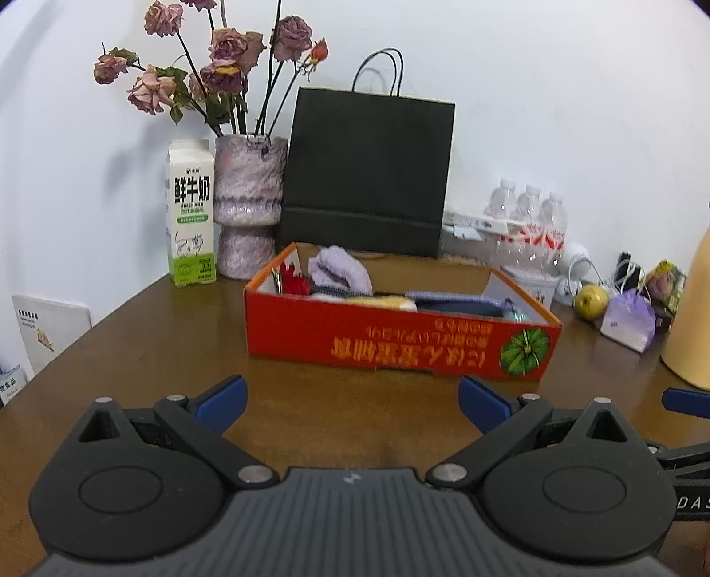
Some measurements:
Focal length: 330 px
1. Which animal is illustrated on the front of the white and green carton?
Cow
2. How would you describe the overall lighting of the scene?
Bright and fairly even
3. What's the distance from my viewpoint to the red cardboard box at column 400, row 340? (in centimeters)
around 30.5 centimeters
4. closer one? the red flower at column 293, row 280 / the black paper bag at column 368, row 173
the red flower
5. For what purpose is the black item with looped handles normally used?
Carrying purchased goods
